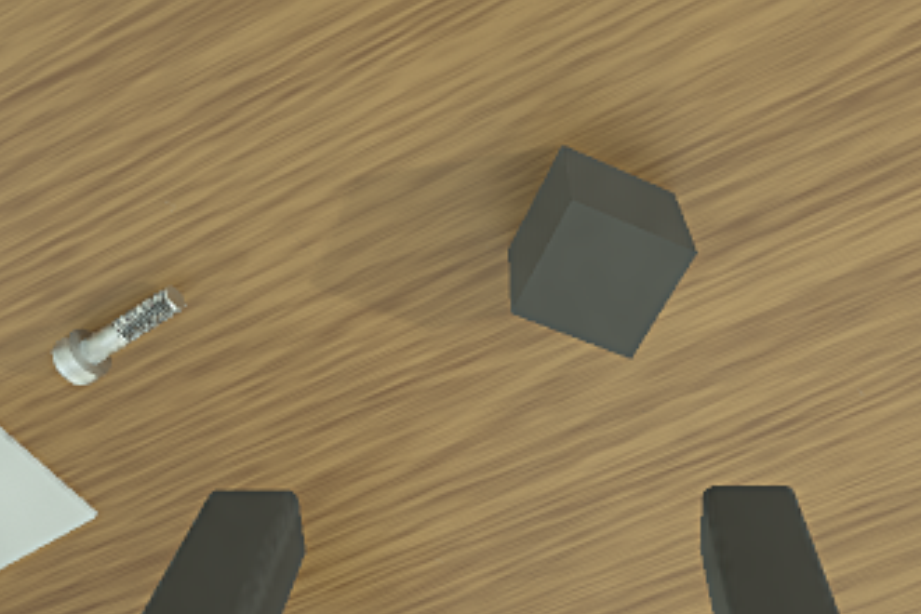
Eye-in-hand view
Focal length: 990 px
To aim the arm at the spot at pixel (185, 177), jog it 9.3 cm left and 0.8 cm up.
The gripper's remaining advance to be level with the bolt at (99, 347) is 13.3 cm.
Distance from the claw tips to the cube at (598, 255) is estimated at 11.5 cm.
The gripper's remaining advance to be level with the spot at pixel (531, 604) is 16.8 cm.
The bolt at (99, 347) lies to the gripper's left.
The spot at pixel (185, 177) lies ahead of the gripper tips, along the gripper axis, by 14.0 cm.
